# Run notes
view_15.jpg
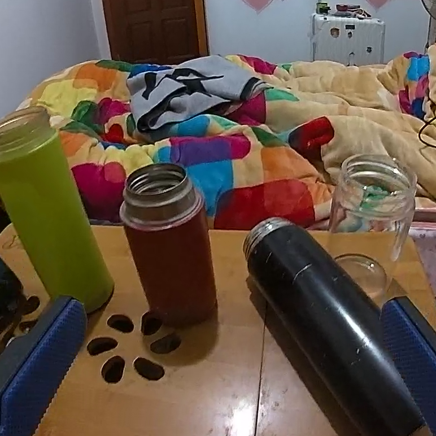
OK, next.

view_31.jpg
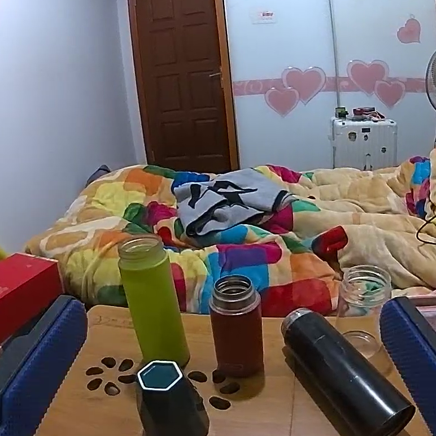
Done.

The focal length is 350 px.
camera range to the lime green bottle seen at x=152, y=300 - 39.0 centimetres
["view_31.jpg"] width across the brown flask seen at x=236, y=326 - 5.9 centimetres
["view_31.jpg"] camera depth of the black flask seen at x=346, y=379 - 32.0 centimetres
